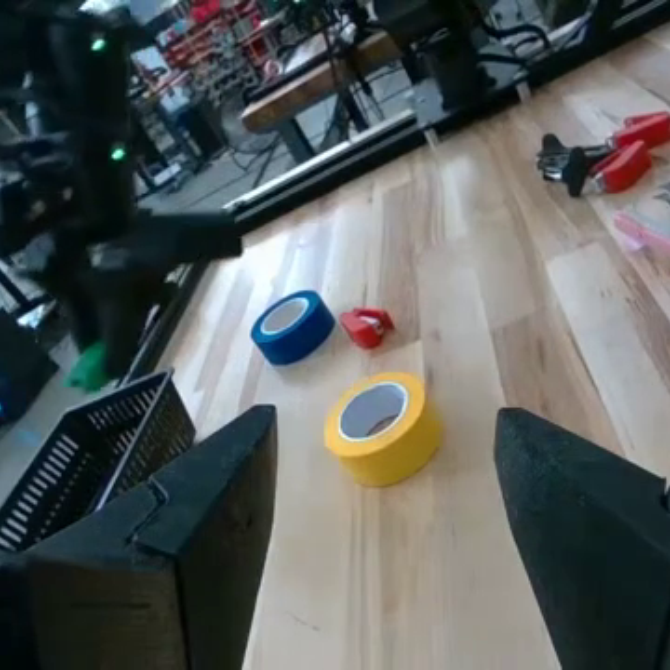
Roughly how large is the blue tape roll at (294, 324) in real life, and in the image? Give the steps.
Actual span ≈ 5.9 cm
Opposite edges: (261, 351), (323, 304)
Span in pixels = √((323 - 261)² + (351 - 304)²) = 78 px
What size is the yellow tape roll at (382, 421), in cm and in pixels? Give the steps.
Actual span ≈ 5.2 cm
Opposite edges: (336, 453), (426, 408)
Span in pixels = √((426 - 336)² + (453 - 408)²) = 101 px
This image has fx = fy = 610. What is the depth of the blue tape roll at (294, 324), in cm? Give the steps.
Depth = focal length × actual span / span in pixels = 610 × 5.9 / 78 = 46.1 cm
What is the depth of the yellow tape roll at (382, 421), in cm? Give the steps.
Depth = focal length × actual span / span in pixels = 610 × 5.2 / 101 = 31.4 cm
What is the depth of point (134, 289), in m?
0.363
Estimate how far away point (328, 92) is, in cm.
178.3
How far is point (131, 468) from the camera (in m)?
0.357
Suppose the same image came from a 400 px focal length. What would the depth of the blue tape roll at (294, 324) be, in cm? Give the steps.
Depth = focal length × actual span / span in pixels = 400 × 5.9 / 78 = 30.3 cm
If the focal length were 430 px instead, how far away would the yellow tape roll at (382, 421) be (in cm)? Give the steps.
Depth = focal length × actual span / span in pixels = 430 × 5.2 / 101 = 22.1 cm
